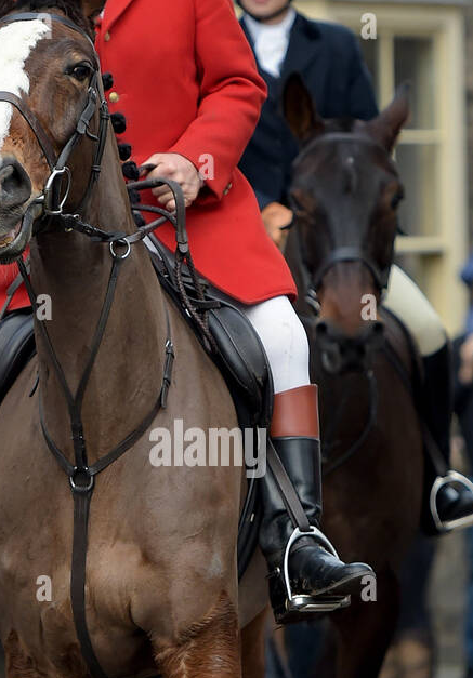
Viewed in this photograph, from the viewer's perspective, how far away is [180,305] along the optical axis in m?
6.19

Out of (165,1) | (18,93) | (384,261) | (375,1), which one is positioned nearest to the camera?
(18,93)

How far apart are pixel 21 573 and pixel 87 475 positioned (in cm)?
28

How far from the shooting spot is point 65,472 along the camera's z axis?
5.82 meters

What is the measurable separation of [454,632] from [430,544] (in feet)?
10.2

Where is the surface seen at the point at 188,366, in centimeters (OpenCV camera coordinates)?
(-11, 6, 609)

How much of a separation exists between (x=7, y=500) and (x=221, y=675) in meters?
0.65

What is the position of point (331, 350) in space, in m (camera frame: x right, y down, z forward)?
(0.30, 0.04, 8.17)

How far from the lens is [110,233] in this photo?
5.82 m

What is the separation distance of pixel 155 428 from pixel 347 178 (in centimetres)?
257

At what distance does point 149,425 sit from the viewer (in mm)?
5872

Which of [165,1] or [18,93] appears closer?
[18,93]

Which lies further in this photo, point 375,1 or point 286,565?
point 375,1

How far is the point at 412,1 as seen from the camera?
17.3m

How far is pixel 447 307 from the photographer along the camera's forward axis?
1736 cm

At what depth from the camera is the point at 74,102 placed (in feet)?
18.0

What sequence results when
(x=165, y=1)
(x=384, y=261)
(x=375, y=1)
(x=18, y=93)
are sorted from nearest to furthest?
(x=18, y=93) < (x=165, y=1) < (x=384, y=261) < (x=375, y=1)

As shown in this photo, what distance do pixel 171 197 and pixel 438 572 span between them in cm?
1097

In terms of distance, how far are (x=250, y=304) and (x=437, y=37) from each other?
11.3m

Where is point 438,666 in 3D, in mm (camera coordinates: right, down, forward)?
(1375, 2224, 17192)

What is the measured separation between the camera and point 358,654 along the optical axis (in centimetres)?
853

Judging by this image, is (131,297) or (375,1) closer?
(131,297)

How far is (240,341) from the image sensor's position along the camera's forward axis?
6.33 meters
